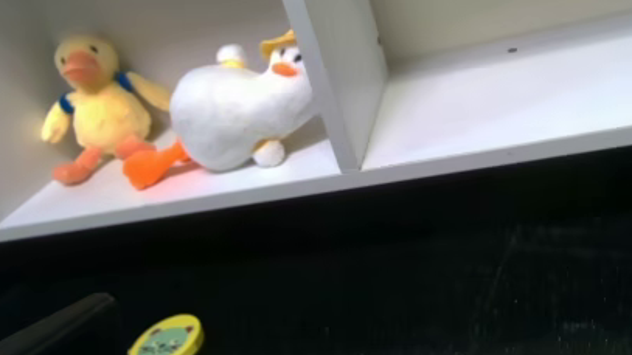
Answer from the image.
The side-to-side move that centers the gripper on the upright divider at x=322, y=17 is 3 cm left.
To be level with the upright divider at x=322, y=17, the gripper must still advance 23 cm.
